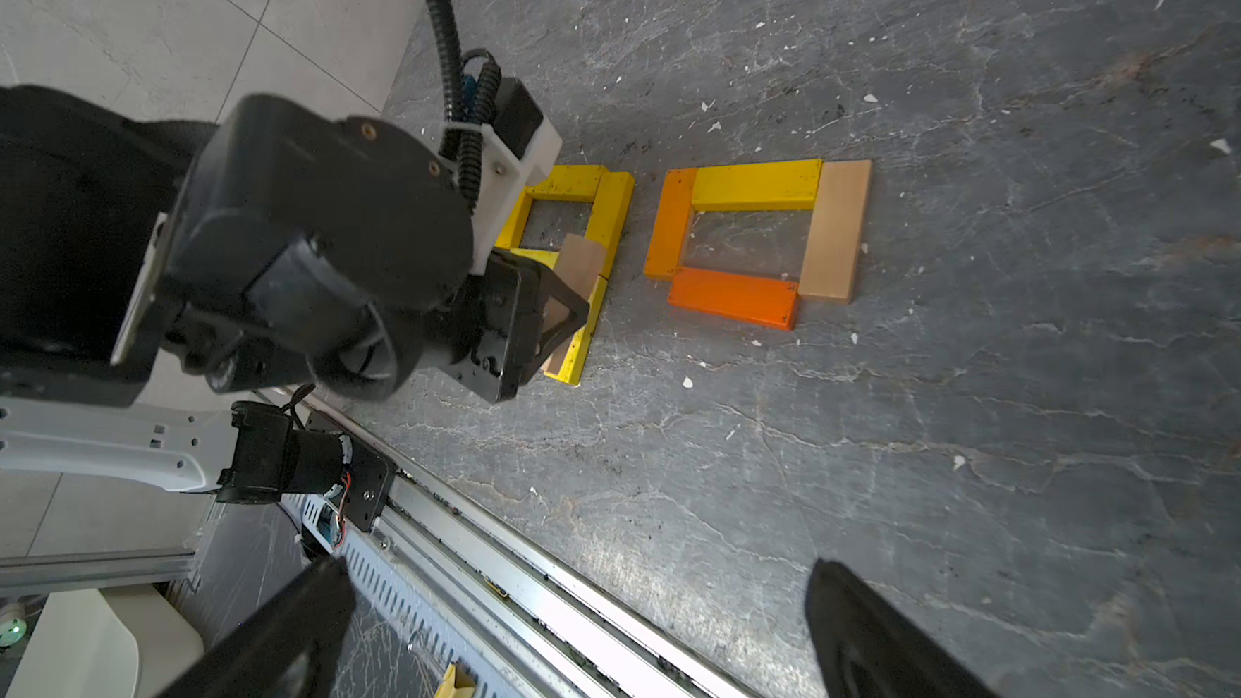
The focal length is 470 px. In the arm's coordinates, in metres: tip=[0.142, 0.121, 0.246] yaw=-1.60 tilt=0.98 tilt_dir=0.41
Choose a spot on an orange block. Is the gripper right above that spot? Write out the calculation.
Orange block: at (738, 297)
Spot straight below the gripper: (805, 541)
Gap right in the image ≈ -0.018 m
Gap up in the image ≈ 0.146 m
Image right, in the arm's axes = (cos(yaw), sin(yaw)) = (cos(-1.60), sin(-1.60)) = (-0.029, -1.000)
Image up, in the arm's axes = (-sin(yaw), cos(yaw)) = (1.000, -0.029)
Move = gap right × image right + gap up × image up = -0.018 × (-0.029, -1.000) + 0.146 × (1.000, -0.029) = (0.147, 0.014) m
New position = tip + move = (0.142, 0.121) + (0.147, 0.014) = (0.289, 0.135) m
Distance to move = √(0.147² + 0.014²) = 0.148 m
Lined up (within 0.02 m)? 0.148 ≥ 0.02, so no
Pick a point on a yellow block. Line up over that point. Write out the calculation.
Yellow block: at (752, 185)
Spot straight below the gripper: (805, 541)
Gap right in the image ≈ 0.002 m
Gap up in the image ≈ 0.223 m
Image right, in the arm's axes = (cos(yaw), sin(yaw)) = (cos(-1.60), sin(-1.60)) = (-0.029, -1.000)
Image up, in the arm's axes = (-sin(yaw), cos(yaw)) = (1.000, -0.029)
Move = gap right × image right + gap up × image up = 0.002 × (-0.029, -1.000) + 0.223 × (1.000, -0.029) = (0.223, -0.008) m
New position = tip + move = (0.142, 0.121) + (0.223, -0.008) = (0.365, 0.113) m
Distance to move = √(0.223² + (-0.008)²) = 0.223 m
Already lined up (within 0.02 m)? 0.223 ≥ 0.02, so no
